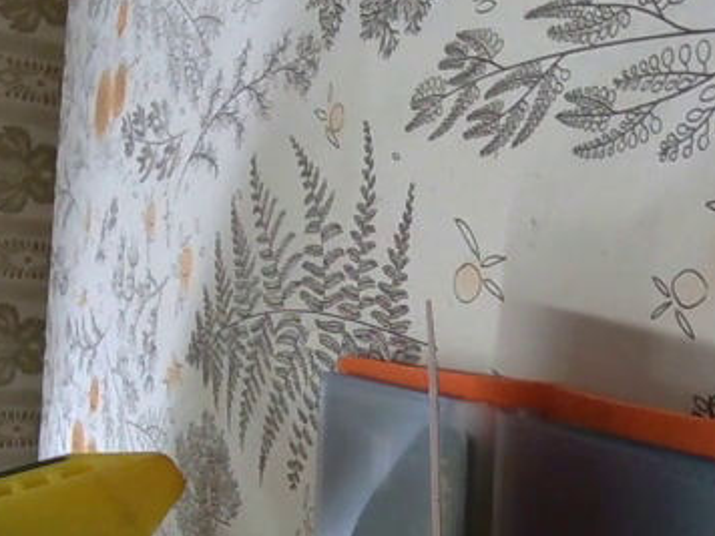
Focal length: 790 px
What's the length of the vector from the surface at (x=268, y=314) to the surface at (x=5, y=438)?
Looks like 51.8 cm.
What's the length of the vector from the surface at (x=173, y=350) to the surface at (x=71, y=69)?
Looks like 32.1 cm.
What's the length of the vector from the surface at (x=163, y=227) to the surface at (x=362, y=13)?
Looks like 17.0 cm.
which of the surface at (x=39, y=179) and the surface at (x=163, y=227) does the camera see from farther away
I'd go with the surface at (x=39, y=179).
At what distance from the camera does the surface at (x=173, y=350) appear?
The camera is 31.9 cm from the surface at (x=173, y=350).
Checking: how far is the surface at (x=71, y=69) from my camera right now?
I'd estimate 56.5 cm.
